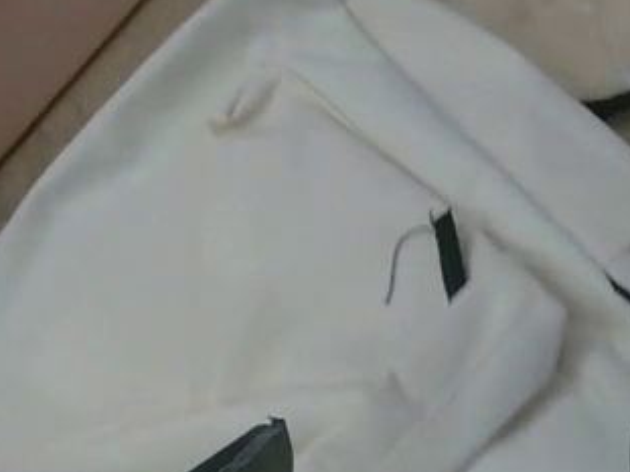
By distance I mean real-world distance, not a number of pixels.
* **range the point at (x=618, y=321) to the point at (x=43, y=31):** 0.396 m
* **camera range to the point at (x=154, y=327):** 0.347 m
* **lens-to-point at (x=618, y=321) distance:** 0.280 m
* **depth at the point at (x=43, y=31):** 0.544 m
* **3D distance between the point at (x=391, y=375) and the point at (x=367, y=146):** 0.099 m
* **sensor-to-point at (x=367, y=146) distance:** 0.341 m
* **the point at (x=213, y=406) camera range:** 0.315 m
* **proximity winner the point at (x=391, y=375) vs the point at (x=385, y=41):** The point at (x=391, y=375)
